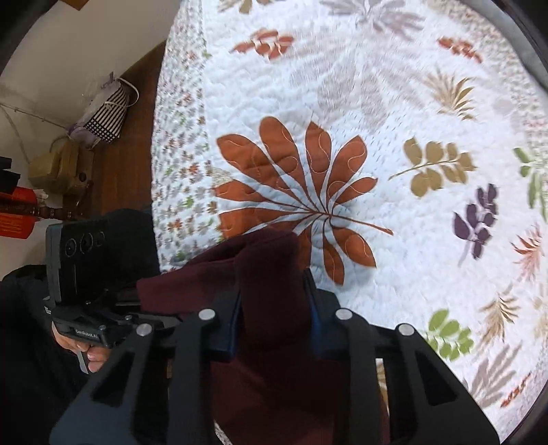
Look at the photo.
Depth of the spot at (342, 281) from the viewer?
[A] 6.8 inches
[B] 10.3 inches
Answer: A
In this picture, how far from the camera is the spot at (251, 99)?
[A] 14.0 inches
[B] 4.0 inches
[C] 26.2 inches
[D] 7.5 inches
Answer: D
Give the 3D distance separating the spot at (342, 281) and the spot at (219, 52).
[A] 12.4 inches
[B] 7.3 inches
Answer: A
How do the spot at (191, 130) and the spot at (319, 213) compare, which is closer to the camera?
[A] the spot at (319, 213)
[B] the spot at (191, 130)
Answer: A
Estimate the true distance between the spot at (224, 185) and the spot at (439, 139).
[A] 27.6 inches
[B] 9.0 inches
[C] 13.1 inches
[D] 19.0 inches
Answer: B
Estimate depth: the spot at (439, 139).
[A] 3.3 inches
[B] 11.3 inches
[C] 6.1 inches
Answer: C
